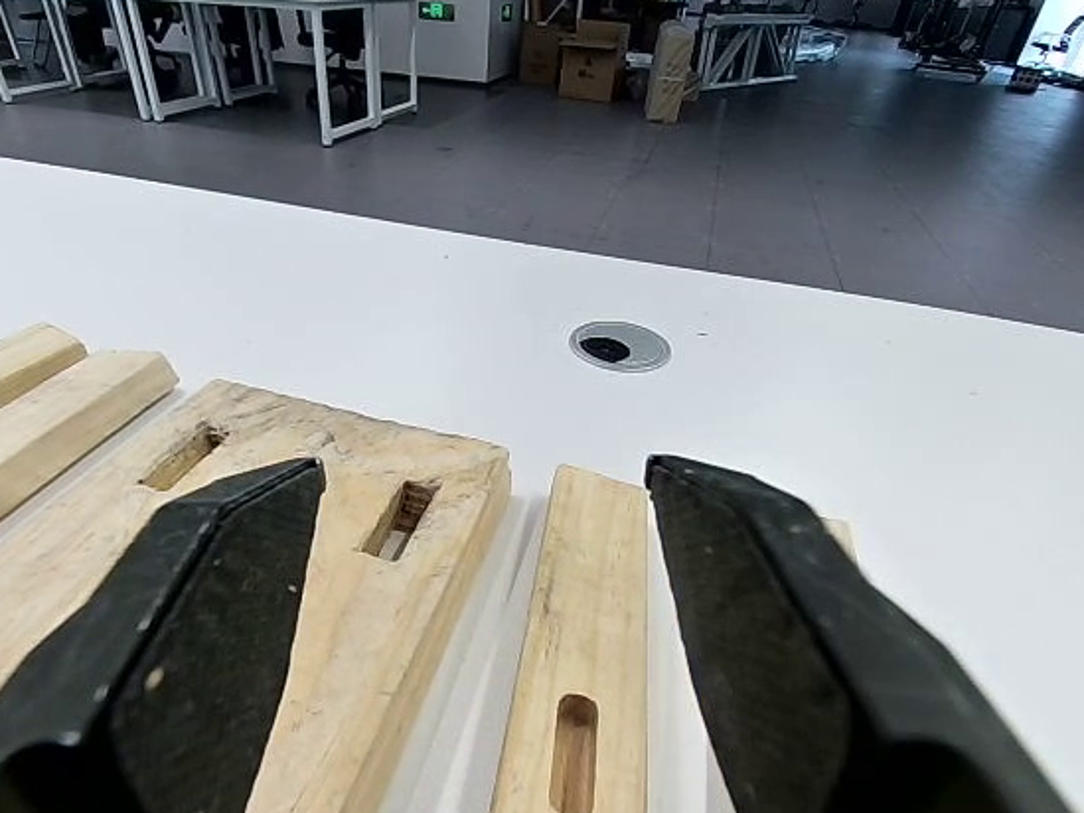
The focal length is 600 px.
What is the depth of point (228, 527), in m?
0.072
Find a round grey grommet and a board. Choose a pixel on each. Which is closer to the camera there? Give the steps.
Round grey grommet: pixel (617, 346), depth ≈ 35.5 cm
Board: pixel (567, 806), depth ≈ 14.9 cm
Comparison: 14.9 < 35.5
Answer: board
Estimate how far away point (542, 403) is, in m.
0.309
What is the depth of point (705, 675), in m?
0.080
